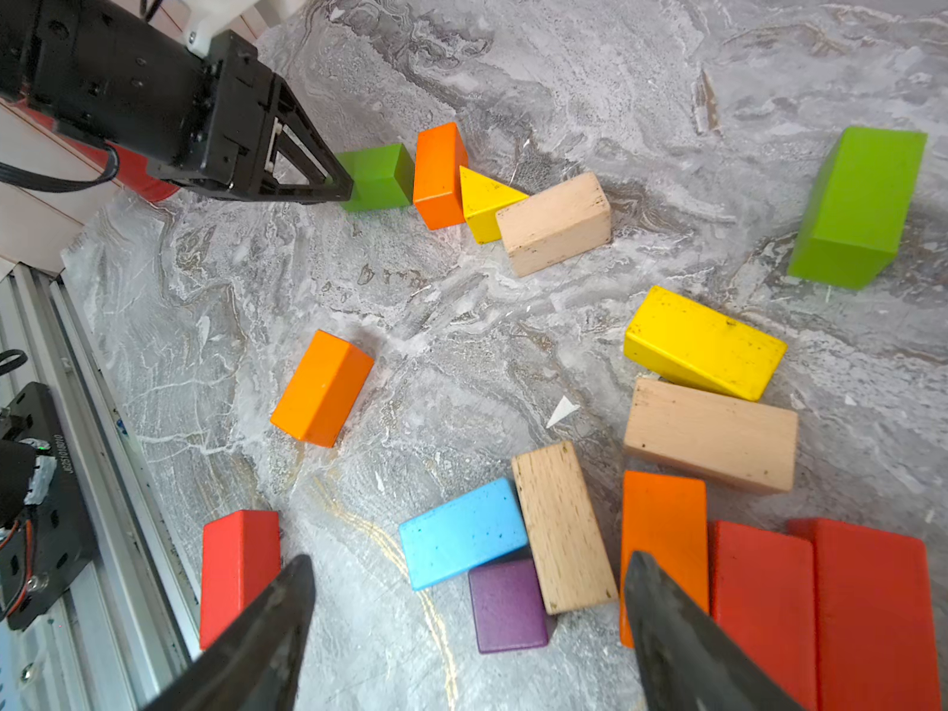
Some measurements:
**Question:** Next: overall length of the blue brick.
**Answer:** About 5.7 cm

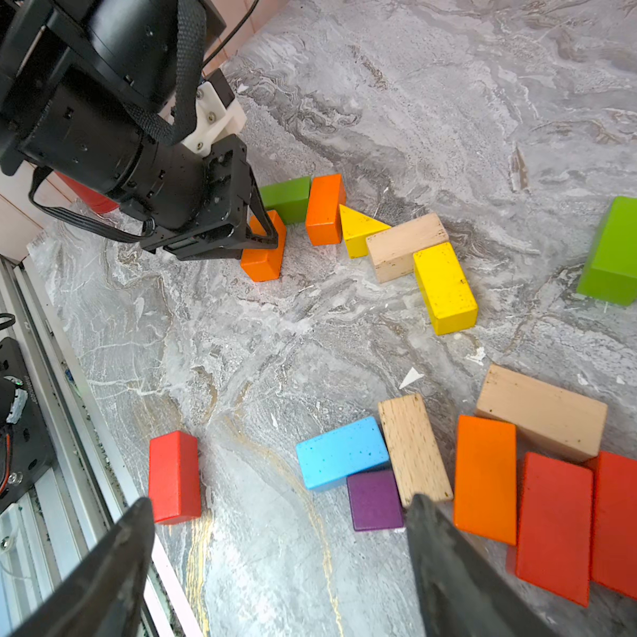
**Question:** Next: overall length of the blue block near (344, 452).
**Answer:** About 5.7 cm

